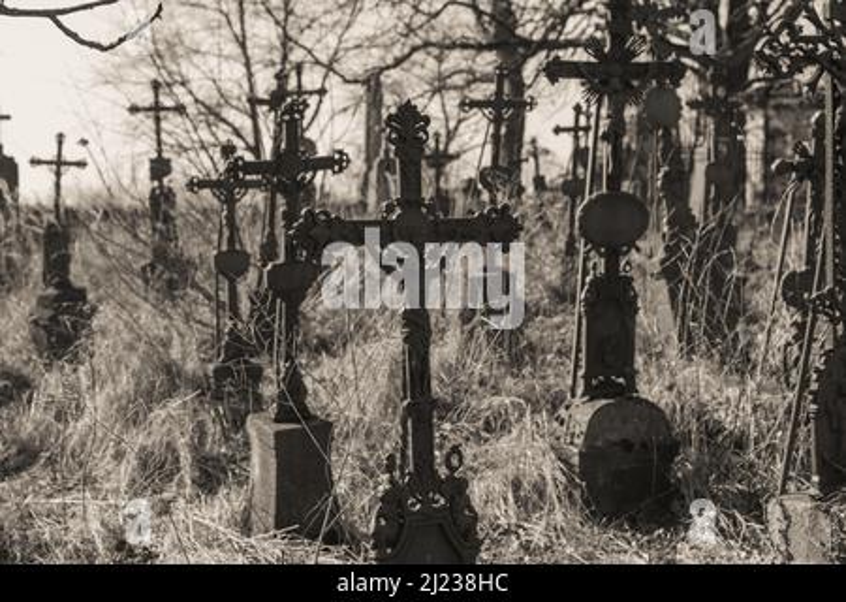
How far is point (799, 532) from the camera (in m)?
4.45
